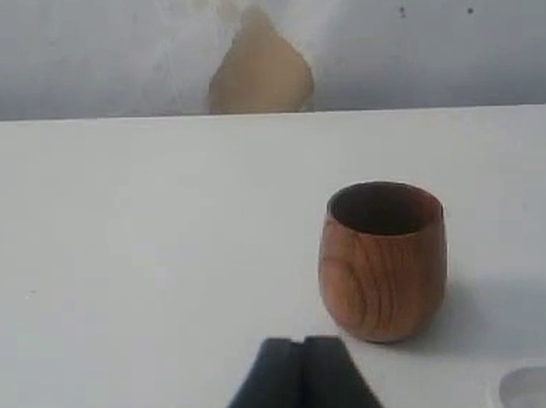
the wooden cup at (383,261)-to-point at (19,171) depth gap: 26.2 cm.
the point at (409,6) depth: 73.5 cm.
estimated depth of the point at (99,401): 38.1 cm.
camera-to-point at (122,12) distance: 73.6 cm.
the point at (241,287) depth estimate: 46.9 cm.
the point at (470,377) camera range: 38.8 cm.
